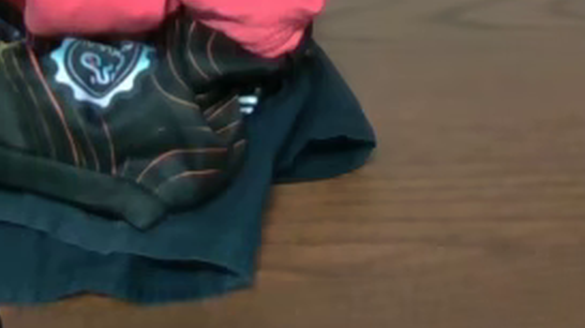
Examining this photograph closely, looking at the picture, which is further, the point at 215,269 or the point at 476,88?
the point at 476,88

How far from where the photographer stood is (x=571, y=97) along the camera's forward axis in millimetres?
431

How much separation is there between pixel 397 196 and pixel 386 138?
0.052 m

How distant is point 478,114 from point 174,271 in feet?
0.689

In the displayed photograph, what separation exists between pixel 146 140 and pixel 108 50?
0.165 feet

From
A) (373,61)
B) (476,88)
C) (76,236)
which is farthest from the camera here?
(373,61)

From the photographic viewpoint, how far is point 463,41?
49.8 cm

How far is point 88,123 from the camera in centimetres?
32.1

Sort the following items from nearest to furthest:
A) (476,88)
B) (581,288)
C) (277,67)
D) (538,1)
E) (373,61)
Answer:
1. (581,288)
2. (277,67)
3. (476,88)
4. (373,61)
5. (538,1)

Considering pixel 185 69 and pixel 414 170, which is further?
pixel 414 170

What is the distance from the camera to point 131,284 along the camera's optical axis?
323 mm

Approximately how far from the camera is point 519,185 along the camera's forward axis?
0.370 metres

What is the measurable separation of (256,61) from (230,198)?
0.072 meters

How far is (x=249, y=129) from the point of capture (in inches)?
14.28

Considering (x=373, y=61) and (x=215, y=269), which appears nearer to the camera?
(x=215, y=269)

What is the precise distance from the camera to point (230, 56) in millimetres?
347

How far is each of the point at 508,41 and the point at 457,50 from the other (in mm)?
41

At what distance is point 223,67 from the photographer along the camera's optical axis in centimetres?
34.1

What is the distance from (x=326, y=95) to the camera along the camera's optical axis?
0.403m

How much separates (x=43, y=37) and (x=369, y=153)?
18.0 centimetres

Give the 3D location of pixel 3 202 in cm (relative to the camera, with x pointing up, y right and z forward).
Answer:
(-1.7, -13.3, 33.4)

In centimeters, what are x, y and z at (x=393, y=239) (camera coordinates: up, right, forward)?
(-3.6, 5.0, 34.7)

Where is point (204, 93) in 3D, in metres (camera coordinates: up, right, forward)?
(0.035, -0.042, 0.337)
